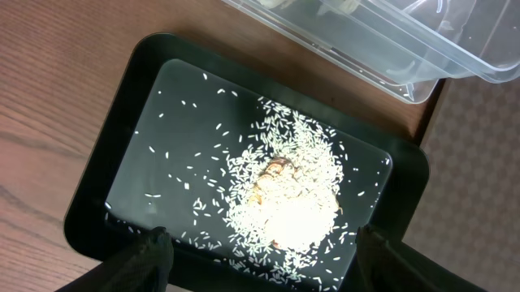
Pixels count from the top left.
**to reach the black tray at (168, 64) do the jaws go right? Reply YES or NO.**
NO

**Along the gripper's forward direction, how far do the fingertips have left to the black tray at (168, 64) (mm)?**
Roughly 176 mm.

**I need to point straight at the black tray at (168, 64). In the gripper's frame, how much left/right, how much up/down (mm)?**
Left by 84 mm, then up by 34 mm.

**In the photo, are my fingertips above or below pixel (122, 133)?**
Below.

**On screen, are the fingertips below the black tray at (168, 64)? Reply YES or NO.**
YES.

